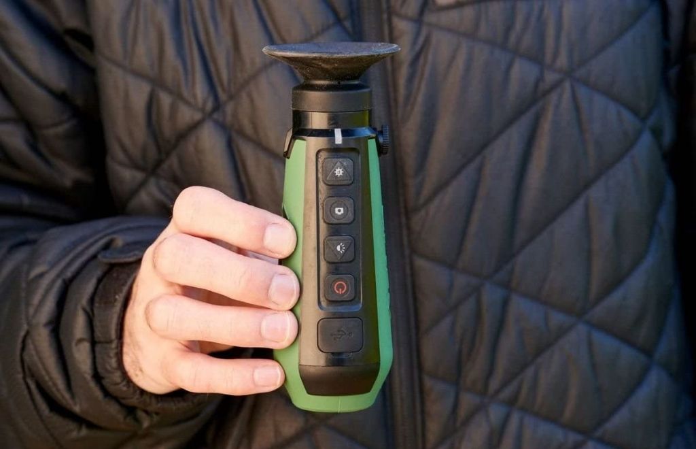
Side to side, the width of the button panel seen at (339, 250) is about 1.7cm.
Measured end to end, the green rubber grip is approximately 11.4cm.
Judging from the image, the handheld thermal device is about 15.1cm long.
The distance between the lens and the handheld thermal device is 49.7cm.
